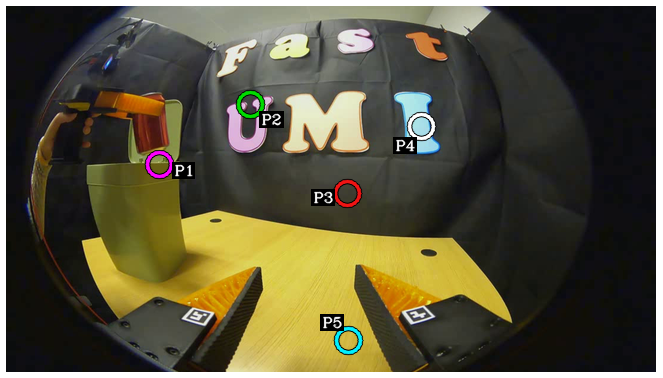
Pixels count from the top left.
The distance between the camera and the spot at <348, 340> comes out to 19.4 cm.
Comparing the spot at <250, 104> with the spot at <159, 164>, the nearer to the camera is the spot at <159, 164>.
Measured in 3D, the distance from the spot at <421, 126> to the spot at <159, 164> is 81.2 cm.
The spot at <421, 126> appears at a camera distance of 65.4 cm.
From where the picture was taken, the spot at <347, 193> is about 75.1 cm away.
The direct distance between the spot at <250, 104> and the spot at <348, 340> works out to 106.3 cm.
